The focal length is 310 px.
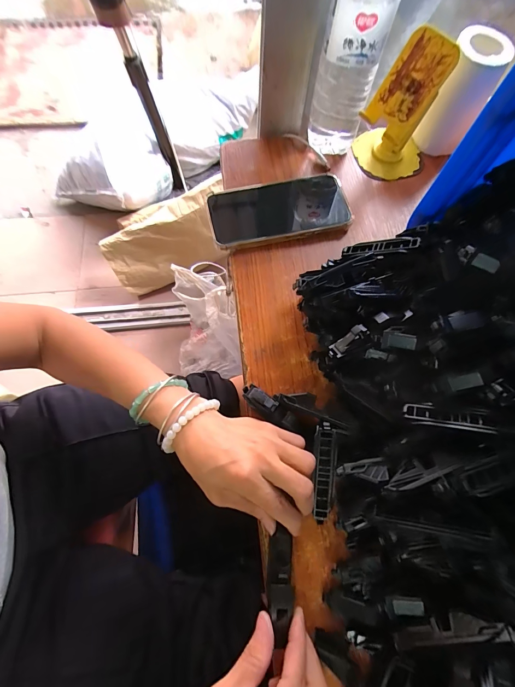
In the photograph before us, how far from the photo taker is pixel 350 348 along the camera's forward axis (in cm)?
27.0

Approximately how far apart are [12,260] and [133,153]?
575mm

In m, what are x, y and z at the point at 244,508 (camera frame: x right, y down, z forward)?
(-0.011, 0.136, 0.257)

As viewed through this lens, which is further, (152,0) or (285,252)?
(152,0)

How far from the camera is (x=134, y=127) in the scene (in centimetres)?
103.9

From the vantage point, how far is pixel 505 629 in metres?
0.195

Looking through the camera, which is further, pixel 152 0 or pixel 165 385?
pixel 152 0

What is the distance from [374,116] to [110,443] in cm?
51.1

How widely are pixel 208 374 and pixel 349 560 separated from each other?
31.9 cm

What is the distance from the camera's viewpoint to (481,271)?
0.250 metres

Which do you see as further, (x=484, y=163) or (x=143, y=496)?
(x=143, y=496)

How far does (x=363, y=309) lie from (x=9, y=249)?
51.33 inches

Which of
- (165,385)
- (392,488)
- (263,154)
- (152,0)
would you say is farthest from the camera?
(152,0)

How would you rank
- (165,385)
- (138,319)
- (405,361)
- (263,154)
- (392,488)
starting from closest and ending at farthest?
1. (392,488)
2. (405,361)
3. (165,385)
4. (263,154)
5. (138,319)

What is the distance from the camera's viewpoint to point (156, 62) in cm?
142.8

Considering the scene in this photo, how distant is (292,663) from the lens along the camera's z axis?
207mm

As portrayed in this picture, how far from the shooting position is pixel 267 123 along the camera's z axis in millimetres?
428

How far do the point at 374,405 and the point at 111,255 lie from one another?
87.0cm

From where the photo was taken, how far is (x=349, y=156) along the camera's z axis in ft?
1.391

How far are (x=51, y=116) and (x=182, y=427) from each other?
1.607m

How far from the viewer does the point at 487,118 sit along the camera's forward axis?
23.3 cm

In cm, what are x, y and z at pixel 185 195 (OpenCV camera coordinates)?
(-19.4, -39.9, 83.7)

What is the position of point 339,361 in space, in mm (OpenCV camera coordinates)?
(76, 17, 290)
